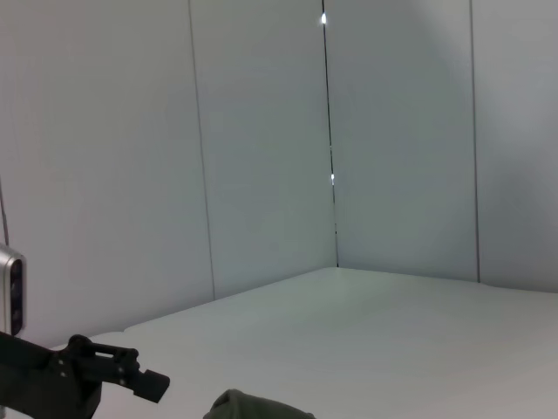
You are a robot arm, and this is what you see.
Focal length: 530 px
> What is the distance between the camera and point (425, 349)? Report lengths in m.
0.733
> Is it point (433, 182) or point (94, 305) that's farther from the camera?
point (433, 182)
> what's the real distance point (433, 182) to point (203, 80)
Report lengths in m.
0.530
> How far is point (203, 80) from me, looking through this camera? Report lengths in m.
1.100
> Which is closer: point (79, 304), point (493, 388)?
point (493, 388)
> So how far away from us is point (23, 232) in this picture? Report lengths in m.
0.875
